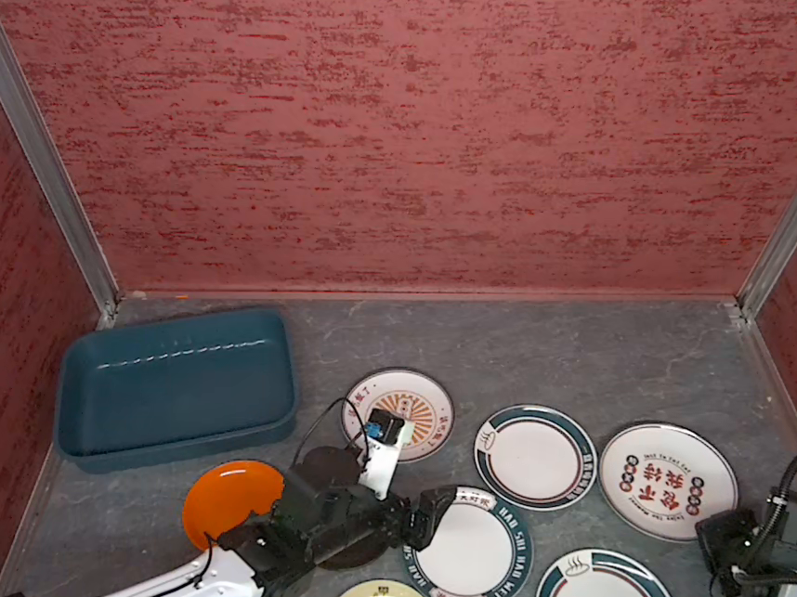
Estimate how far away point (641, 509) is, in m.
0.968
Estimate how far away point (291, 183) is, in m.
1.089
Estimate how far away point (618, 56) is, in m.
0.928
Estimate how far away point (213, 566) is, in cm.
58.3
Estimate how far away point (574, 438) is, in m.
1.042
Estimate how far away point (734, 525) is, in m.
0.841
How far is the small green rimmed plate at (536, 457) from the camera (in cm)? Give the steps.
True span ≈ 18.7 cm
Opposite edges: (475, 457), (598, 457)
Span in the image = 598 − 475 = 123 px
Focal length ≈ 670 px
Depth = focal length × true span ÷ span in the image = 670 × 18.7 ÷ 123 = 101.9 cm
